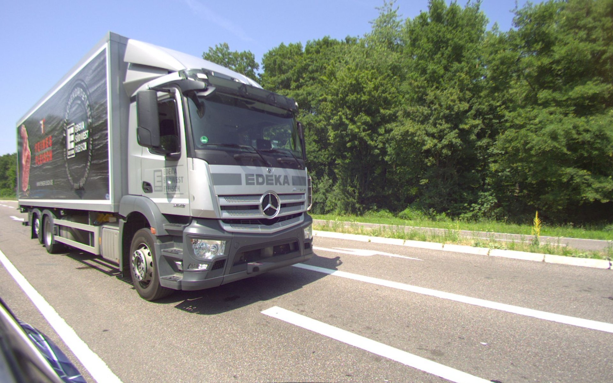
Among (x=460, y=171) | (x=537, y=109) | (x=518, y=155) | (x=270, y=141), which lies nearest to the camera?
(x=270, y=141)

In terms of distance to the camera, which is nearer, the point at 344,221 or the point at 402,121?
the point at 344,221

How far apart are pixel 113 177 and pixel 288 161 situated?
2732 millimetres

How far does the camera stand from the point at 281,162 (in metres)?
4.84

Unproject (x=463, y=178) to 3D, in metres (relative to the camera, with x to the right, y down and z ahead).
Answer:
(11.72, -0.82, 23.09)

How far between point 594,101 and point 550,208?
276 inches

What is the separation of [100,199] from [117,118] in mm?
1325

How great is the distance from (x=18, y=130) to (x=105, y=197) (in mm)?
8238

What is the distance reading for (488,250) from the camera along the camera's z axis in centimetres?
721

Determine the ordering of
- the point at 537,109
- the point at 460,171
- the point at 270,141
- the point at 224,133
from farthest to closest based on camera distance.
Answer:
the point at 460,171 > the point at 537,109 > the point at 224,133 > the point at 270,141

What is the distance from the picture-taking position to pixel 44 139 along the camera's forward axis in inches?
301

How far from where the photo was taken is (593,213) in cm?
2208

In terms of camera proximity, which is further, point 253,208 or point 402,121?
point 402,121

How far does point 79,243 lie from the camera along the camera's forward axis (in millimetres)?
6306

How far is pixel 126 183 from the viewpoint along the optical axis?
4988 mm

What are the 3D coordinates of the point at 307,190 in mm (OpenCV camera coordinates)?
(97, 2, 5357)

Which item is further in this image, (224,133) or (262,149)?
(224,133)

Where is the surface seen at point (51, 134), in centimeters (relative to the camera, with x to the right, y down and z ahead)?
(-574, -124, 732)

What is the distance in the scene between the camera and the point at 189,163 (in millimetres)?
3833

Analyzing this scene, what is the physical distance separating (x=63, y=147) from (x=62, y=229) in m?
1.88

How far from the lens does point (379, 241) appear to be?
8885 millimetres

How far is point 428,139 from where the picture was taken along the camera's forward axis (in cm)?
2126

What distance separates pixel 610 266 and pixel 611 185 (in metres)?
13.9
